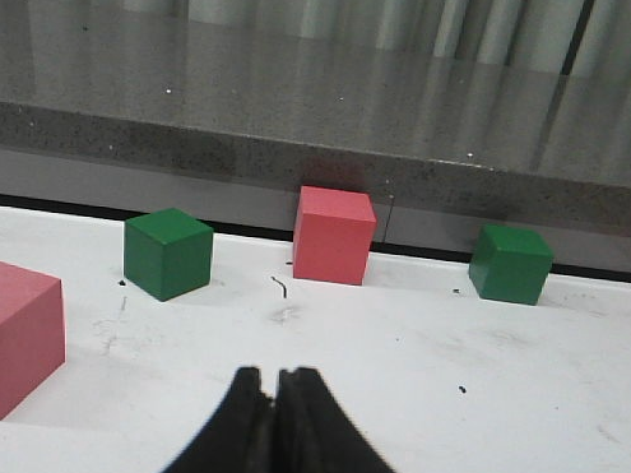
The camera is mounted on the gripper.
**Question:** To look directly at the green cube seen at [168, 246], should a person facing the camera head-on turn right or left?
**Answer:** right

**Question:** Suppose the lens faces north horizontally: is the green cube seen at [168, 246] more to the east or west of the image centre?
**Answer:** west

